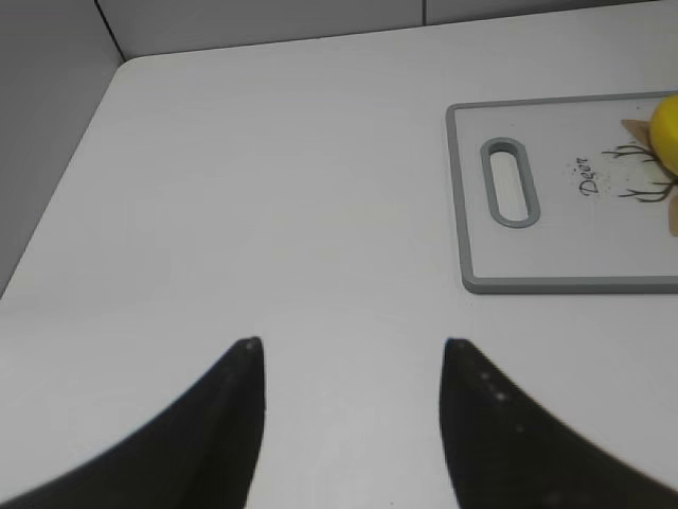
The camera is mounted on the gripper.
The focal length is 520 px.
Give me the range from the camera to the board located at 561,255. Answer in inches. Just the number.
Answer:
15.7
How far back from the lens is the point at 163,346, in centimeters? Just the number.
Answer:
39.8
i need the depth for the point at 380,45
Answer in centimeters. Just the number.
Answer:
63.1
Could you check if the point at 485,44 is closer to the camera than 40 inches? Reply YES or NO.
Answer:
YES
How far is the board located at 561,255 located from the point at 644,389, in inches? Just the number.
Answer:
4.3
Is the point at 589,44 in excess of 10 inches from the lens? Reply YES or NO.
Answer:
YES
